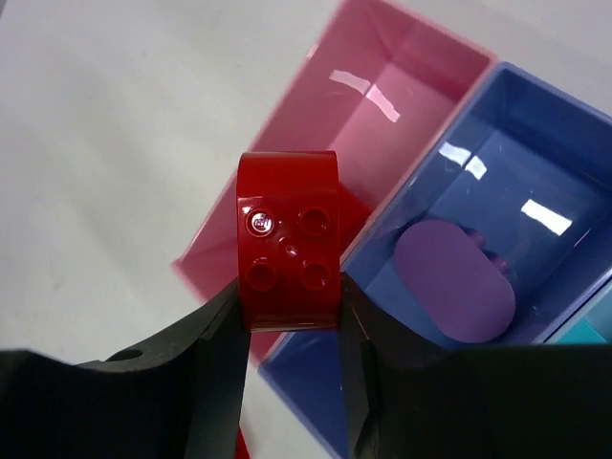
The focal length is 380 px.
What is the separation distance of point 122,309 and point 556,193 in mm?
333

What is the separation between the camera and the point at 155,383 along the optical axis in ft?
0.172

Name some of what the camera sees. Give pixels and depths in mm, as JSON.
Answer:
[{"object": "purple-blue bin", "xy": [520, 153], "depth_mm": 193}, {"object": "red brick", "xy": [289, 239], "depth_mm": 116}, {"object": "pink bin", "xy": [382, 86], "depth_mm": 227}]

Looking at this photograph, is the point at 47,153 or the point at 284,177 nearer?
the point at 284,177

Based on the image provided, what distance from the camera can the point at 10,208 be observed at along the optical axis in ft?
1.374

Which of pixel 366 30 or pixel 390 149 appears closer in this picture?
pixel 366 30

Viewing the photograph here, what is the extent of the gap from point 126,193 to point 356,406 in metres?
0.311

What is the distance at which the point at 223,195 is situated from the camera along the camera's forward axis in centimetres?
19.5

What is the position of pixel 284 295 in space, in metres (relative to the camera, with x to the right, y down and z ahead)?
(-0.007, 0.020, 0.118)

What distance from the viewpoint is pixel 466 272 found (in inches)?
6.87

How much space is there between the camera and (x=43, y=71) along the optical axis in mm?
395

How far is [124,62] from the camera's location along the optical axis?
1.108 feet

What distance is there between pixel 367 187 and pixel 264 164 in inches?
4.79

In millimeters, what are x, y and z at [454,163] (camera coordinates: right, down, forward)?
(72, -33, 184)

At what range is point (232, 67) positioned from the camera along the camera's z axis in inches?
11.13

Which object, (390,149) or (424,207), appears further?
(390,149)

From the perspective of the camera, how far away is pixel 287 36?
262 mm

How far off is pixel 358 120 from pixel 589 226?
0.442 ft
